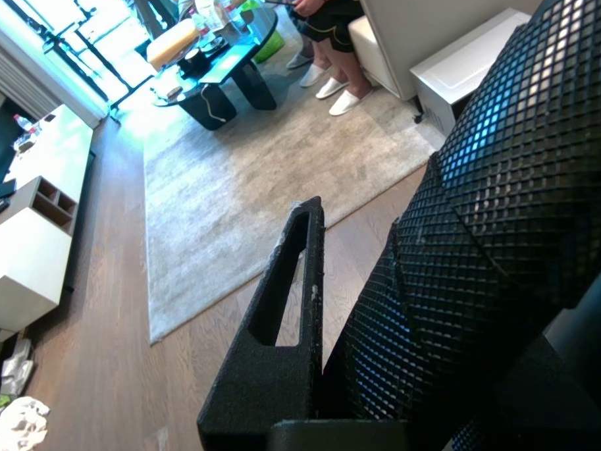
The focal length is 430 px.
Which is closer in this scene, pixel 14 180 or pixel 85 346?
pixel 85 346

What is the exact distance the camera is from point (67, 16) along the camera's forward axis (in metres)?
4.088

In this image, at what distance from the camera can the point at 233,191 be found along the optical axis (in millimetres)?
2457

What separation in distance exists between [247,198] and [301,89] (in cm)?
93.7

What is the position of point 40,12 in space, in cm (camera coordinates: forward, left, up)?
(399.1, 229.5, 189.5)

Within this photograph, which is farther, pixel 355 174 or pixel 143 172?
pixel 143 172

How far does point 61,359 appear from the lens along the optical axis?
229.3 cm

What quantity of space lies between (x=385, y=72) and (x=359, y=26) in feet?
0.841

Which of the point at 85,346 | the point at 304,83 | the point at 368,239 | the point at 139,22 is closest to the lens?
the point at 368,239

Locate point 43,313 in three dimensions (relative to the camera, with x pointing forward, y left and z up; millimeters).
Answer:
(2469, 1425, -489)

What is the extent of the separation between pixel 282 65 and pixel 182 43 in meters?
0.734

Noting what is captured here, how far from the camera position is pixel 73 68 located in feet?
14.135

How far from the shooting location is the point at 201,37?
9.901 ft

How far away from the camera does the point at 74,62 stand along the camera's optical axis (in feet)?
14.057

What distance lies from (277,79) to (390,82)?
4.391 feet

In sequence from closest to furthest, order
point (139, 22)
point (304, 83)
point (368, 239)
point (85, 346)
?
point (368, 239), point (85, 346), point (304, 83), point (139, 22)

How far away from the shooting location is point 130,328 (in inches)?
84.94

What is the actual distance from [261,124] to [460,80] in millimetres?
1470

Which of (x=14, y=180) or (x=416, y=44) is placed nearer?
(x=416, y=44)

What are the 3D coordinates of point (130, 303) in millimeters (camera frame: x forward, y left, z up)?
(2284, 882, -409)

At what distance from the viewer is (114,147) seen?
3.865 metres

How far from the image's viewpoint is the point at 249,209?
7.456 ft

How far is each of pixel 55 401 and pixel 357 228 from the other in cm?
167.3
